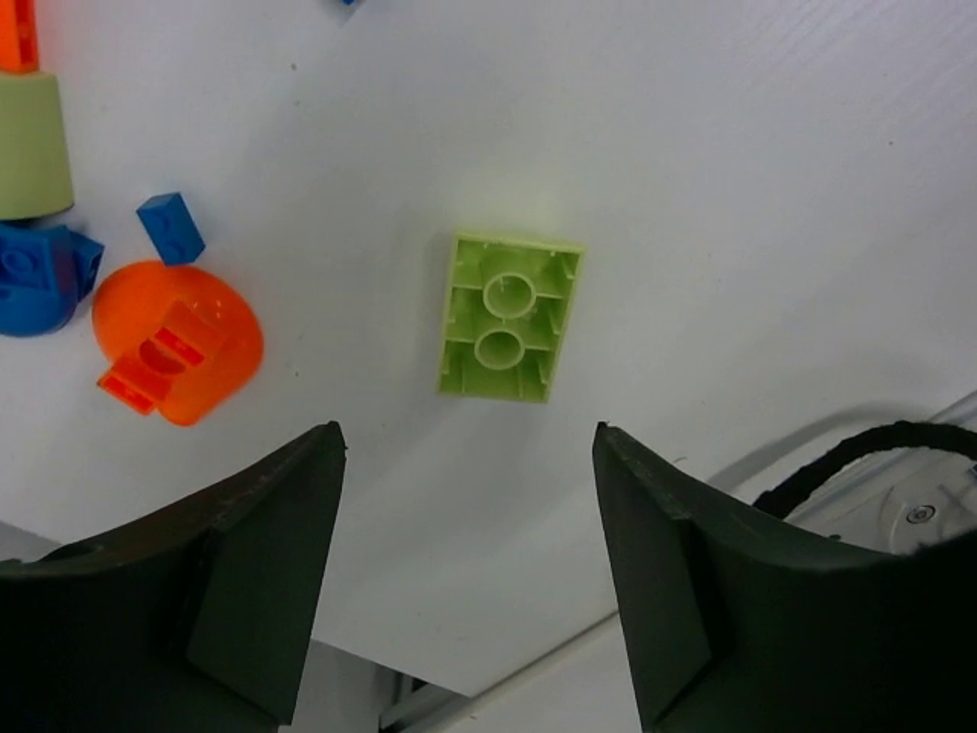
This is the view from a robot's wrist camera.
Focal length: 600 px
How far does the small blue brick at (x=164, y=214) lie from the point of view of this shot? 145mm
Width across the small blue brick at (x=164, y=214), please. 11mm
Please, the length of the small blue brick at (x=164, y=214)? 18mm
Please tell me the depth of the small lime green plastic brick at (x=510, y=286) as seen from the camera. 150mm
